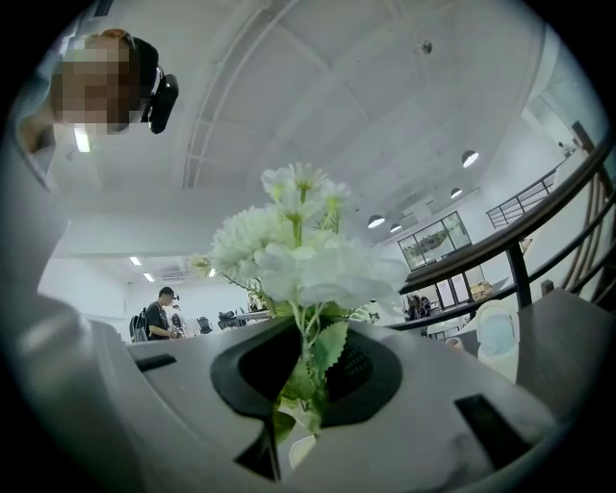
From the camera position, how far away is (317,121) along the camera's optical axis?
2158mm

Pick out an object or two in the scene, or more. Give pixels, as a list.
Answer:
- green stems (306, 371)
- blooms (303, 255)
- cup (455, 345)

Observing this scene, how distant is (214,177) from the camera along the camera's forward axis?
93.31 inches

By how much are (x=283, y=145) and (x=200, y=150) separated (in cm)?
145.4

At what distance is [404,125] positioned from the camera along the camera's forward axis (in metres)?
2.390

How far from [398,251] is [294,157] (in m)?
6.239

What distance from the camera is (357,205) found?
4.895m

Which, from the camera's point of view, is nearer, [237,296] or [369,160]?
[369,160]

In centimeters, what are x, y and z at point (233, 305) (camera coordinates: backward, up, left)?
(-552.9, -266.8, 326.9)

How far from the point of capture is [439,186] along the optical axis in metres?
4.416

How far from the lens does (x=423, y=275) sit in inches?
20.49

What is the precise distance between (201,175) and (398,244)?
771.2cm

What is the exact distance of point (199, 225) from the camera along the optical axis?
2295 mm

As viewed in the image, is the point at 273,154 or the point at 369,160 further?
the point at 369,160

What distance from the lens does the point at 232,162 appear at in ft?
7.631

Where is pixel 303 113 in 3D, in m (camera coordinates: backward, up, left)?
(-1.944, 2.178, 0.102)

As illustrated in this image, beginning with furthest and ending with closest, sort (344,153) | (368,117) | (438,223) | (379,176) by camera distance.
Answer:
(438,223)
(379,176)
(344,153)
(368,117)

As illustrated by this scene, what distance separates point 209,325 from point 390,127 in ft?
28.696
